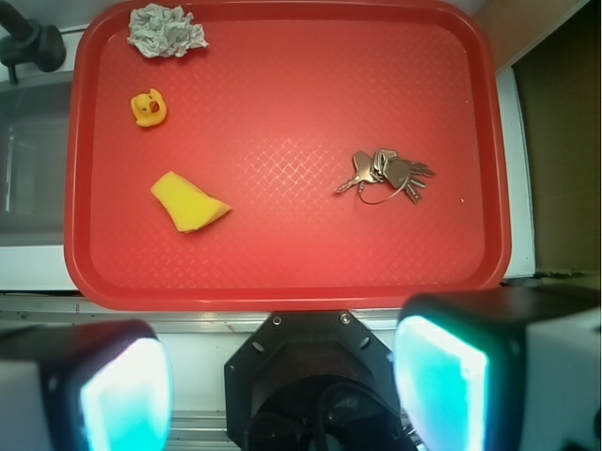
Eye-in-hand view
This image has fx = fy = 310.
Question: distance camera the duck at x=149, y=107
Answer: 27.2 cm

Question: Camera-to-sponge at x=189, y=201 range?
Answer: 26.2 cm

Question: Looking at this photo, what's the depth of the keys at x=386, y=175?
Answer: 28.3 cm

